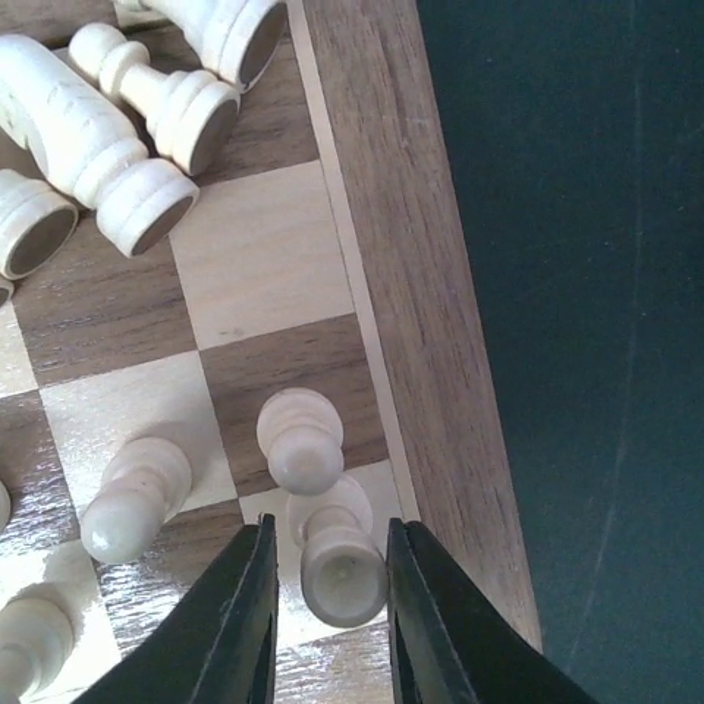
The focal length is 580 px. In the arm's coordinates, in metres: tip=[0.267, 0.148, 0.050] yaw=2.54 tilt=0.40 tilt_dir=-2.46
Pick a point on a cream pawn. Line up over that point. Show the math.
Cream pawn: pixel (191, 109)
Where the gripper would land: (333, 553)
Offset right in the image ≈ -0.022 m
Offset up in the image ≈ 0.072 m
Image right, in the arm's axes = (cos(yaw), sin(yaw)) = (cos(2.54), sin(2.54)) = (-0.824, 0.566)
Image up, in the arm's axes = (-sin(yaw), cos(yaw)) = (-0.566, -0.824)
Move = offset right × image right + offset up × image up = -0.022 × (-0.824, 0.566) + 0.072 × (-0.566, -0.824) = (-0.023, -0.072) m
New position = tip + move = (0.267, 0.148) + (-0.023, -0.072) = (0.244, 0.076) m
Length of the move = √((-0.023)² + (-0.072)²) = 0.076 m
Lined up before the move (within 0.02 m)? 0.076 ≥ 0.02, so no
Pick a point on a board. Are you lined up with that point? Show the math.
Board: pixel (170, 341)
Where the gripper would land: (333, 553)
Offset right in the image ≈ -0.028 m
Offset up in the image ≈ 0.035 m
Image right, in the arm's axes = (cos(yaw), sin(yaw)) = (cos(2.54), sin(2.54)) = (-0.824, 0.566)
Image up, in the arm's axes = (-sin(yaw), cos(yaw)) = (-0.566, -0.824)
Move = offset right × image right + offset up × image up = -0.028 × (-0.824, 0.566) + 0.035 × (-0.566, -0.824) = (0.003, -0.045) m
New position = tip + move = (0.267, 0.148) + (0.003, -0.045) = (0.270, 0.103) m
Length of the move = √(0.003² + (-0.045)²) = 0.045 m
Lined up (within 0.02 m)? 0.045 ≥ 0.02, so no
